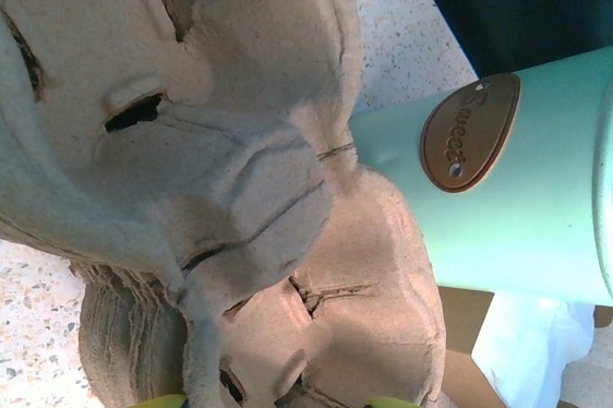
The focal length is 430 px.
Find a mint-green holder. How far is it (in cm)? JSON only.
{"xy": [513, 207], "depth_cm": 16.0}
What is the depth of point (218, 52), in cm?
11.7
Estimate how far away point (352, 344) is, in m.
0.170
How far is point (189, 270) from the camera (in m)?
0.093
